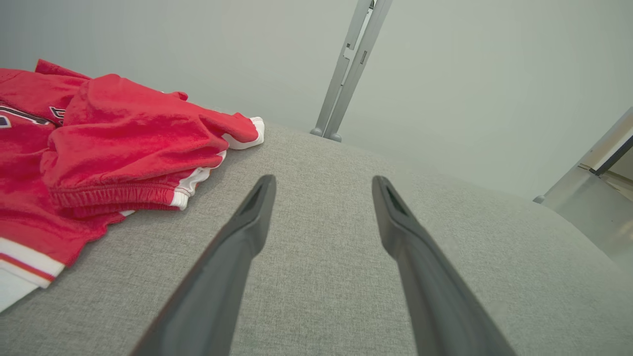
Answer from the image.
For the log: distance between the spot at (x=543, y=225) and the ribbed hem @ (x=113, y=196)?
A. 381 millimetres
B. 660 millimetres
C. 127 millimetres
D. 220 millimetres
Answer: B.
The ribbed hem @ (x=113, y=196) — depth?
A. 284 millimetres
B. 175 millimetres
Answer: B.
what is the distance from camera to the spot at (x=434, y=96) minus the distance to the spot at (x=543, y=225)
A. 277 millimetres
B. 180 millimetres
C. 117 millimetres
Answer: A.
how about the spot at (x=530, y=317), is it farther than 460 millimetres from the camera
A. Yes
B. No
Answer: B.
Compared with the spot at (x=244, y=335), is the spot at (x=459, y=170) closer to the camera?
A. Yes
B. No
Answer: B.
